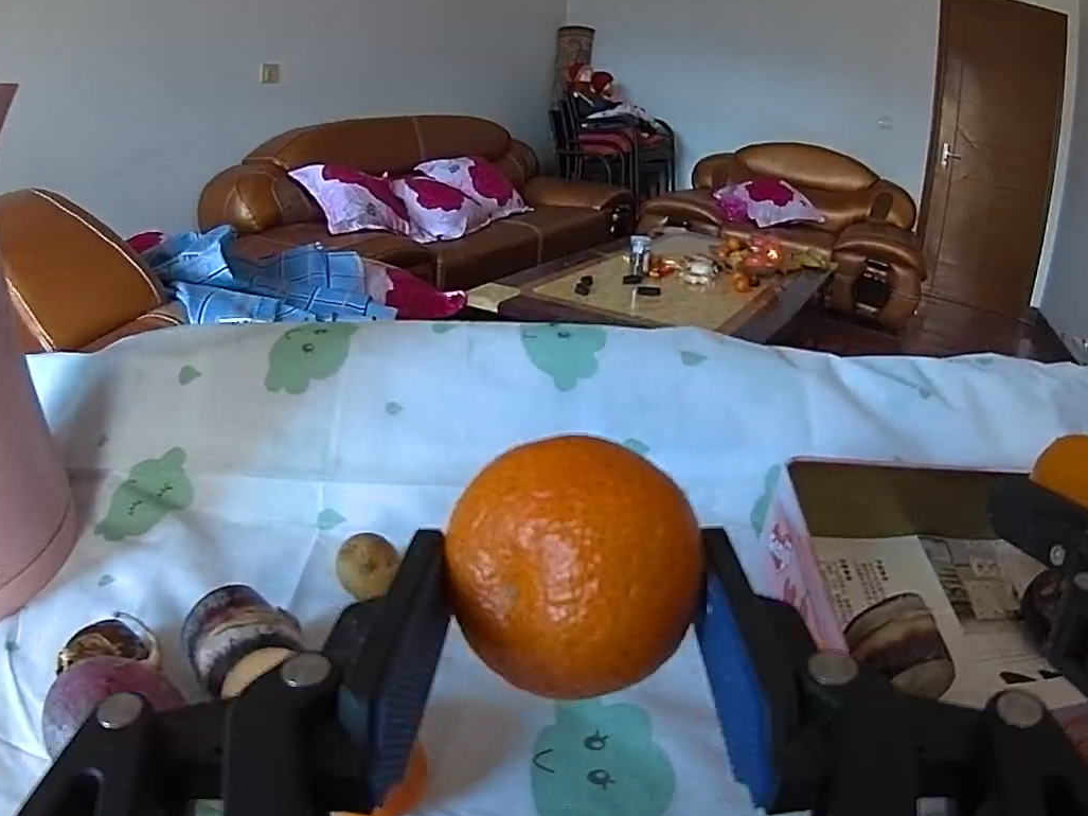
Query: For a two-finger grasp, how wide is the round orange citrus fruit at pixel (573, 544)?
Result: around 4.2 cm
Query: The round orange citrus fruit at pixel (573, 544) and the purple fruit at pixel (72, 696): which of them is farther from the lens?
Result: the purple fruit
